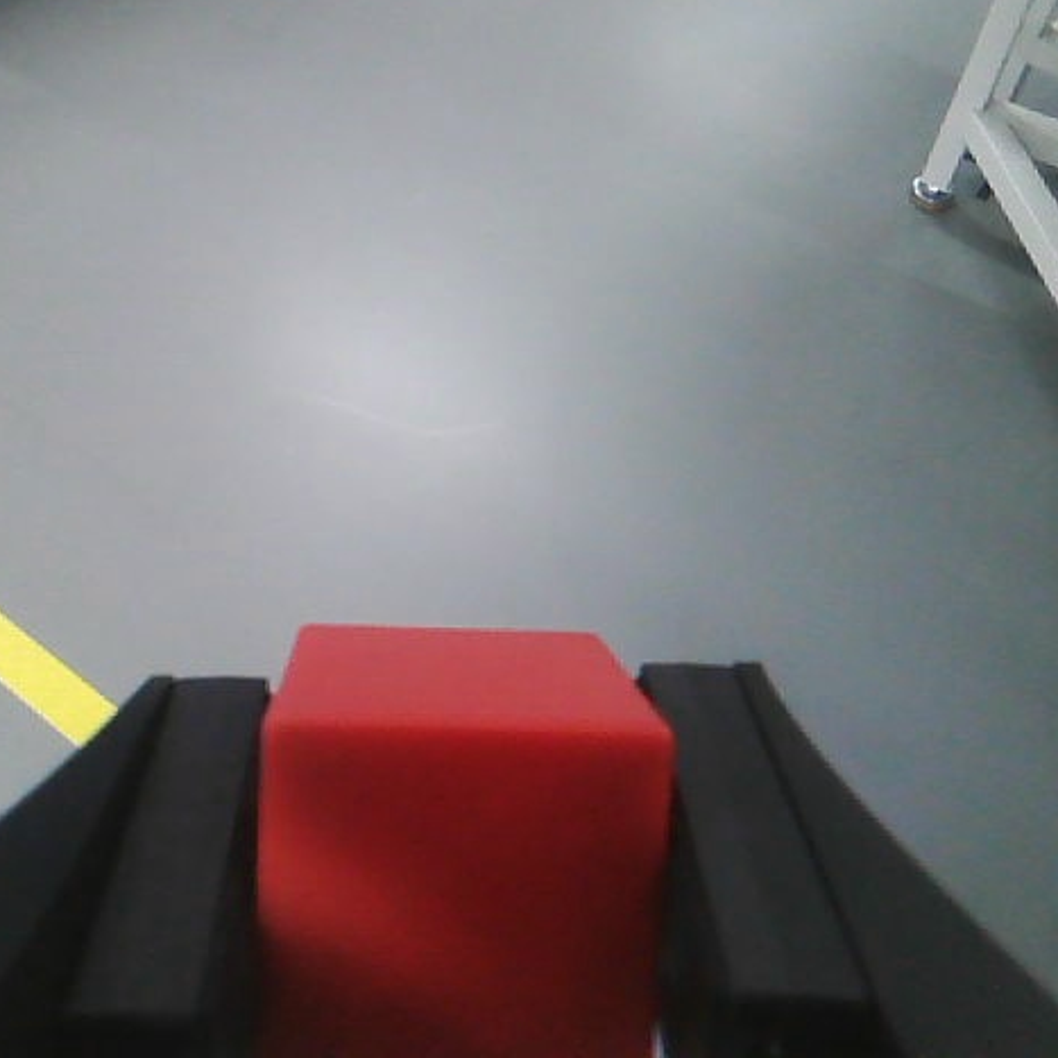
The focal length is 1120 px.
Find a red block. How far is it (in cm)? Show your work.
Position in the image: (467, 785)
Opposite edges: (261, 842), (664, 842)
Size in pixels = 664 - 261 = 403 px
Actual size ≈ 3.6 cm
Depth = focal length * actual size / size in pixels = 1120 * 3.6 / 403 = 10.0 cm
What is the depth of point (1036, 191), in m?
1.426
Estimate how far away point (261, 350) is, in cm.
143.6
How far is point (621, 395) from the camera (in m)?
1.405
